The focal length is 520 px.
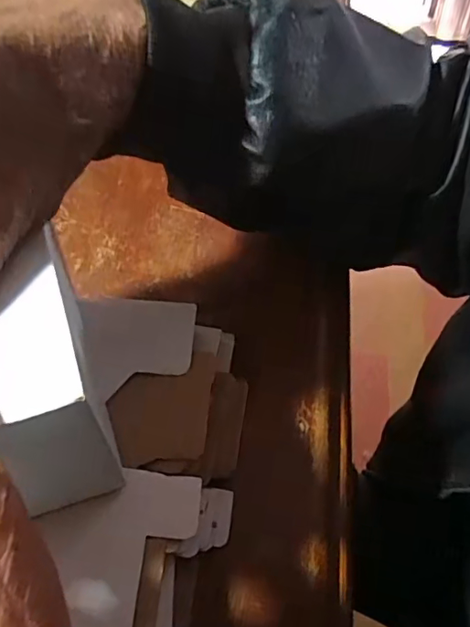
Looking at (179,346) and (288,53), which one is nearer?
(288,53)

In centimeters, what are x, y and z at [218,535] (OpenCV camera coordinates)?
(-0.8, 10.5, 23.3)

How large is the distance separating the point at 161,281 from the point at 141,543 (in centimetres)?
16.8

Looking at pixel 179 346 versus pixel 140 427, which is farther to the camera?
pixel 179 346

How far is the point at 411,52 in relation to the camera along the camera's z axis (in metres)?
0.27

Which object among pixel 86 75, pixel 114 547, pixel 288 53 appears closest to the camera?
pixel 86 75

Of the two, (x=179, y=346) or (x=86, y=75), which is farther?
(x=179, y=346)

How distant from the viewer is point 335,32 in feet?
0.79

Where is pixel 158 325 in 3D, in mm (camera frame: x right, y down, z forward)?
(-39, 9, 263)

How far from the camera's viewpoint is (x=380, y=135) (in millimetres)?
251

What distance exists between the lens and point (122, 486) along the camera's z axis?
0.21m

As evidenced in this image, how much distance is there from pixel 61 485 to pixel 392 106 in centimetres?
22.2

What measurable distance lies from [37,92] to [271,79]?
9.1 cm

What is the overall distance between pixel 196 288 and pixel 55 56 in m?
0.17

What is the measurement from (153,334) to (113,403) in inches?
1.64

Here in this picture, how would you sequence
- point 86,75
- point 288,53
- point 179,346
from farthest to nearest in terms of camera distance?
1. point 179,346
2. point 288,53
3. point 86,75

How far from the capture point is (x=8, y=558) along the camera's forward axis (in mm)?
109

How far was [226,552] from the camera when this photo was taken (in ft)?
0.75

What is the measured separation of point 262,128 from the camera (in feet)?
0.71

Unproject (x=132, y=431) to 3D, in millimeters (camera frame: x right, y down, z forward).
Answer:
(-47, 55, 230)

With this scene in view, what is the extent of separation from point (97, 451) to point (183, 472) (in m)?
0.04

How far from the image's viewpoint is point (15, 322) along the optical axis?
17.3cm

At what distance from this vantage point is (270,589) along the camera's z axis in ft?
0.73
